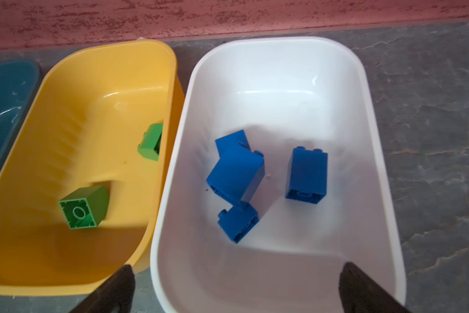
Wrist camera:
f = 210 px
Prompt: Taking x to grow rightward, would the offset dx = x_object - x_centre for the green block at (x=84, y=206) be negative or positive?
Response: Negative.

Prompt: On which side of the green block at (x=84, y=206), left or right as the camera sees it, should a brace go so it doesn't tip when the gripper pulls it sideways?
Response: Right.

